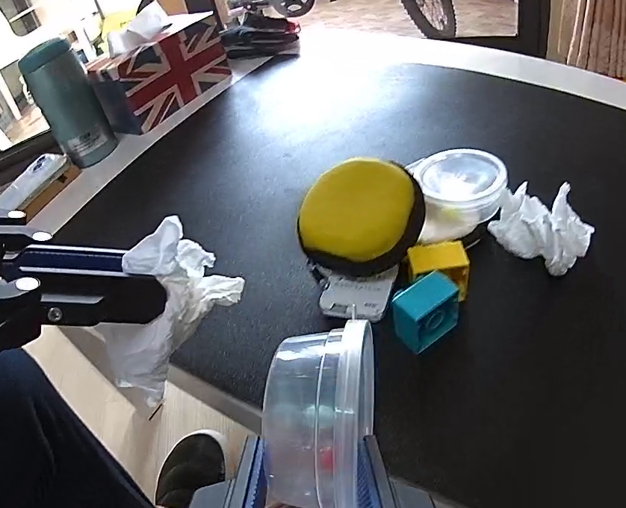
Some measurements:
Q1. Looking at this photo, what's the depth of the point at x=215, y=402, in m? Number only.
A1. 0.26

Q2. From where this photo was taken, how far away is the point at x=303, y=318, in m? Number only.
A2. 0.27

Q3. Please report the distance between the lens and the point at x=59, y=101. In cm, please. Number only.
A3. 44

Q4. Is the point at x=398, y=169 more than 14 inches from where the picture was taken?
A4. no

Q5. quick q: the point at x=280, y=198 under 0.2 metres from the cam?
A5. no

